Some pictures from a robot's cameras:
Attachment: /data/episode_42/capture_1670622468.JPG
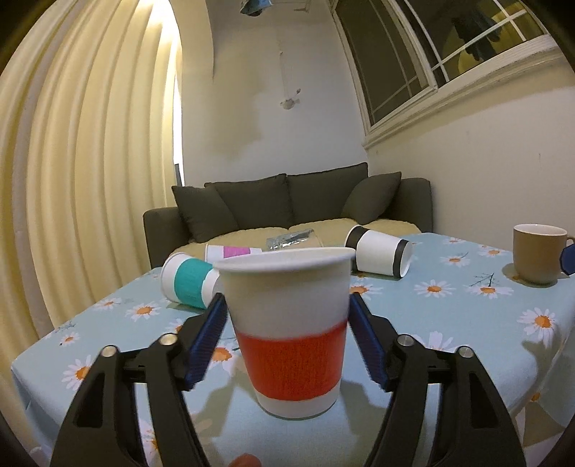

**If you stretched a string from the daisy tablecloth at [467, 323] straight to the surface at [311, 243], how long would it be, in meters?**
0.227 m

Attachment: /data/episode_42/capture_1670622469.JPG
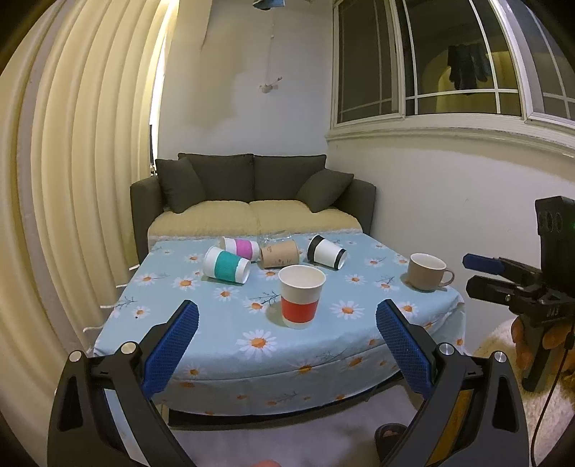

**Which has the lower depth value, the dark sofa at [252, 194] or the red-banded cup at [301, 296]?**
the red-banded cup

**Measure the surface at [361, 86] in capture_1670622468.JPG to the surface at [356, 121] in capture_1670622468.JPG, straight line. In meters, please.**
0.293 m

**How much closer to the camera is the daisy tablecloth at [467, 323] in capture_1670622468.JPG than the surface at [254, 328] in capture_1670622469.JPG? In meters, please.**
0.202 m

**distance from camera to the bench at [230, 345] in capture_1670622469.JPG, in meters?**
0.303 m

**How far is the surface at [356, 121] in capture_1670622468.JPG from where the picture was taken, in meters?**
1.448 m

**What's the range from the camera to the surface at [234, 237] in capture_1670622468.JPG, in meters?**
1.046 m

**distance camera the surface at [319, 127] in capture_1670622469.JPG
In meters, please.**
1.644 m

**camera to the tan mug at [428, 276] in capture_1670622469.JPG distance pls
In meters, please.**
0.440 m

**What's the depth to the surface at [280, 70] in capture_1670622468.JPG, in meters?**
1.358 m

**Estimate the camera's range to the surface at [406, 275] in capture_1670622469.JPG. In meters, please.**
0.541 m

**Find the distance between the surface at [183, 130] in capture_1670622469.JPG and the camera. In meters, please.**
1.382 m

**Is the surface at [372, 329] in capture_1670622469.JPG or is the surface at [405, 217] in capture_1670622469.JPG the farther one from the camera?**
the surface at [405, 217] in capture_1670622469.JPG

